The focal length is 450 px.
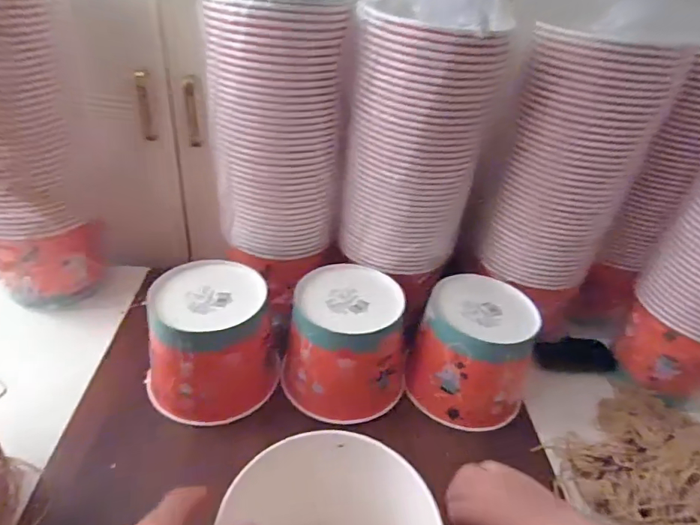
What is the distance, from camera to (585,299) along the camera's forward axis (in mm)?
712

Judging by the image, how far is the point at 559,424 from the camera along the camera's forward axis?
0.588m

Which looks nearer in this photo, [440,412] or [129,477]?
[129,477]

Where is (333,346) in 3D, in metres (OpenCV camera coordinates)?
(-0.019, 0.096, 0.520)

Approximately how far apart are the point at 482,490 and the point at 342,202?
14.51 inches

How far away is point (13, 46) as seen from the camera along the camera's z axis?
50.5 centimetres

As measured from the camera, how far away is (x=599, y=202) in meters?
0.554

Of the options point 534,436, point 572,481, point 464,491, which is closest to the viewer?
point 464,491

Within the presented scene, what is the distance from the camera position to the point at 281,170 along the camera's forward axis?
56.5 cm

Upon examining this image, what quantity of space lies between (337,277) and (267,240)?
0.110 m

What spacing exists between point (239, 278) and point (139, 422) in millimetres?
203

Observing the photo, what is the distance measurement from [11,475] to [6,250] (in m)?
0.305

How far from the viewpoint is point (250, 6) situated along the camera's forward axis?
17.39 inches

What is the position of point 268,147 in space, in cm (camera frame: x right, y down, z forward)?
(-9.7, -13.8, 54.5)

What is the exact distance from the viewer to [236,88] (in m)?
0.497

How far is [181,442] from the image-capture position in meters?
0.521

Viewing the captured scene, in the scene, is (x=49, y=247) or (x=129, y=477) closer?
(x=129, y=477)

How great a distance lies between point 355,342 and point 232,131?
11.10 inches

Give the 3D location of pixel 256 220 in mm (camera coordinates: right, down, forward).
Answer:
(-122, -54, 594)

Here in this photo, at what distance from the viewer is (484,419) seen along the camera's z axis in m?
0.572

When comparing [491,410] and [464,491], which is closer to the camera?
[464,491]

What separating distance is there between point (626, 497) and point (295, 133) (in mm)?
547

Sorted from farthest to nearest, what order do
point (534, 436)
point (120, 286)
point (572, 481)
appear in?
point (120, 286) > point (534, 436) > point (572, 481)
